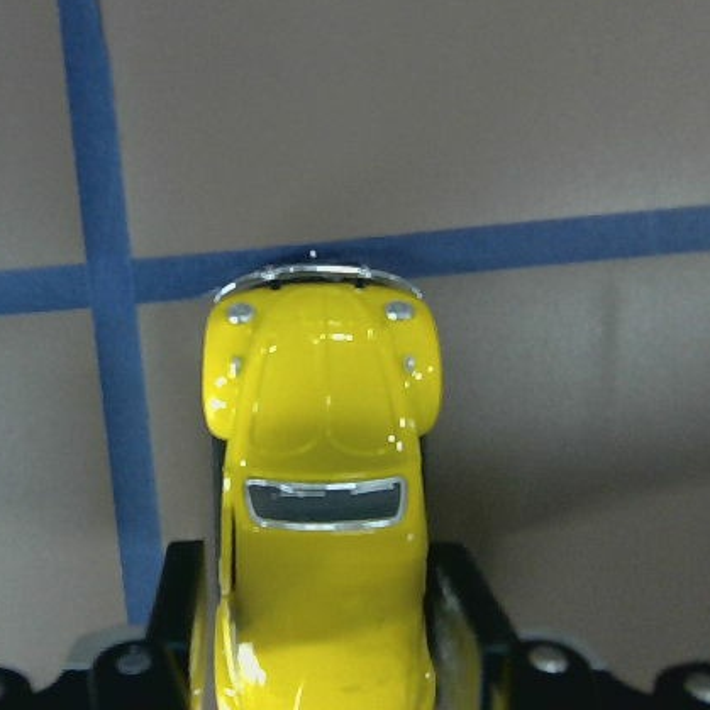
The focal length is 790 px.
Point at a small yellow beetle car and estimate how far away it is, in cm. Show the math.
Location: (322, 355)
Edges: (222, 487), (422, 487)
Span in the image = 422 - 222 = 200 px
Physical span: about 3.6 cm
Depth = focal length * physical span / span in the image = 790 * 3.6 / 200 = 14.2 cm
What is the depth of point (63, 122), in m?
0.172
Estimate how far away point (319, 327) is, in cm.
14.4
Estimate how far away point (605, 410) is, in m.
0.177
